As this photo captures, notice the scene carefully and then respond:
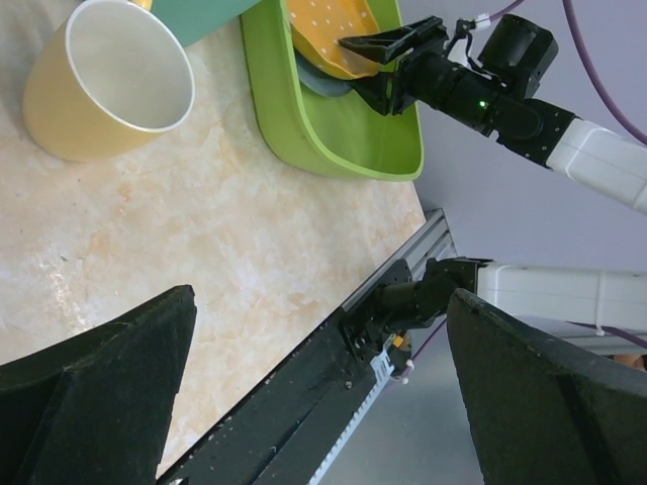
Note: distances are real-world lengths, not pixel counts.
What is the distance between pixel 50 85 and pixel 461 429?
2.468 feet

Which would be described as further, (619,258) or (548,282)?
(619,258)

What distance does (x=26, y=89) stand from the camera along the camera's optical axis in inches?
10.62

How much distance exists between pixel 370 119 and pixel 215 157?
312 millimetres

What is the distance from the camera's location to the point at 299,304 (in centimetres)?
48.3

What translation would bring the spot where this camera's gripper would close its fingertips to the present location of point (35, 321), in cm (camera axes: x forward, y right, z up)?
(13.0, -18.5, -3.2)

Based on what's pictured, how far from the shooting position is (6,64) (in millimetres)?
291

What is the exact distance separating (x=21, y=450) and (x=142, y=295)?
293 mm

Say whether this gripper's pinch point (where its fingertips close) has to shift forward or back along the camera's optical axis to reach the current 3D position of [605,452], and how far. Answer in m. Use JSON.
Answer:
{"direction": "back", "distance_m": 0.083}

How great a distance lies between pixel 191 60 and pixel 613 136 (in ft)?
1.36

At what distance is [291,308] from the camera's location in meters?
0.47

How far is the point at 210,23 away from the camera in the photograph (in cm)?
37.2

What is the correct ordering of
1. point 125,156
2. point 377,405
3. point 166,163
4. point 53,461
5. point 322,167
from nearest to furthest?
point 53,461 < point 125,156 < point 166,163 < point 322,167 < point 377,405

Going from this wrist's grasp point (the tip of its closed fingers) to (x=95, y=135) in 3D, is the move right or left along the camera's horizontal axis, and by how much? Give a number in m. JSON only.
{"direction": "left", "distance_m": 0.134}

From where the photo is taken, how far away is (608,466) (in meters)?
0.07

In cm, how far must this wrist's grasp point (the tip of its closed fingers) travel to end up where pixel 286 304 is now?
32.2

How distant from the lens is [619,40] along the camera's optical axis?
0.62 meters

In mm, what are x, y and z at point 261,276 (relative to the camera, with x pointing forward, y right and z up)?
(444, -63, -34)

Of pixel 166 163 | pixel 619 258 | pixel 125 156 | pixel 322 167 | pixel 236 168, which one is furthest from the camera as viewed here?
pixel 619 258

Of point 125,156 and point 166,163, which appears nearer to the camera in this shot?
point 125,156

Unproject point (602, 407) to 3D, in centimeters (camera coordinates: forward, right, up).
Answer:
(6.7, 4.3, -2.5)

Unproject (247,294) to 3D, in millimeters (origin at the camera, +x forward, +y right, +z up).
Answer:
(425, -75, -51)

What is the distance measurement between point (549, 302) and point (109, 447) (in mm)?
459

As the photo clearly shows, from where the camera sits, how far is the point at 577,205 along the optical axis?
728 mm

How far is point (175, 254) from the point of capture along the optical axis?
370mm

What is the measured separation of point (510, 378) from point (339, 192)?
1.617ft
